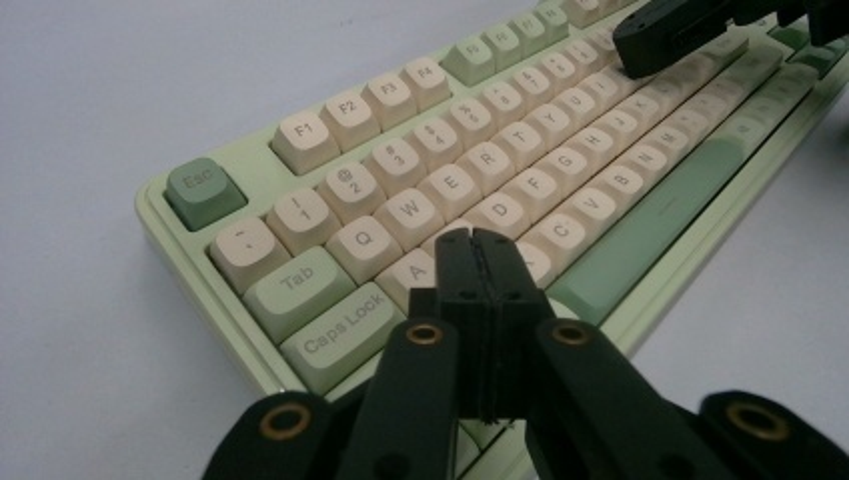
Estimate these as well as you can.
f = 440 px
In this wrist-camera shot, is the keyboard seen at (x=505, y=137) to the right or the left of the key seen at (x=295, y=293)?

Right

Relative to the photo, should the green space bar seen at (x=593, y=285) be pushed down or up so it arrives at the keyboard seen at (x=505, y=137)?

Up

Toward which side of the frame must the key seen at (x=295, y=293) be moved to get to the green space bar seen at (x=593, y=285)? Say left or right.

Right

To reach the key seen at (x=295, y=293) in this image, which way should the keyboard seen at (x=505, y=137) go vertically?

Down

Does the key seen at (x=295, y=293) exceed the width that fits between gripper fingers opened to 4 centimeters? Reply YES or NO.

NO

